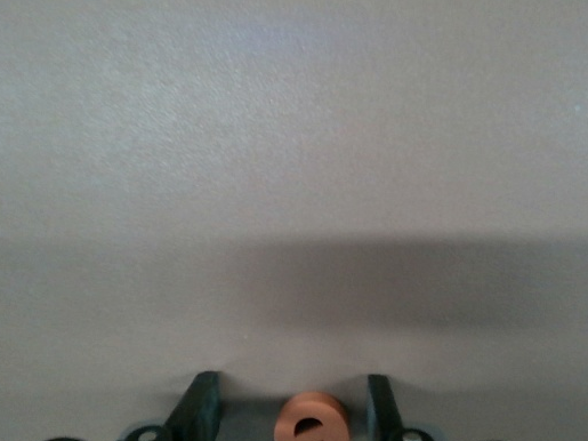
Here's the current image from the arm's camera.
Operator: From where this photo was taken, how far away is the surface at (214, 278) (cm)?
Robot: About 15.4 cm from the camera.
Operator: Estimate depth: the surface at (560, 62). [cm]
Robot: 13.9 cm from the camera.
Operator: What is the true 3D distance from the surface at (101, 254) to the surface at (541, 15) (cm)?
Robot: approx 16.7 cm
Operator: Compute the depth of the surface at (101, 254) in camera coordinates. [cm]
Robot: It's roughly 15.7 cm from the lens.
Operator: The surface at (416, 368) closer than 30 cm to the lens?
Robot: yes
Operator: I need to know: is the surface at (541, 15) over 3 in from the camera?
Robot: yes
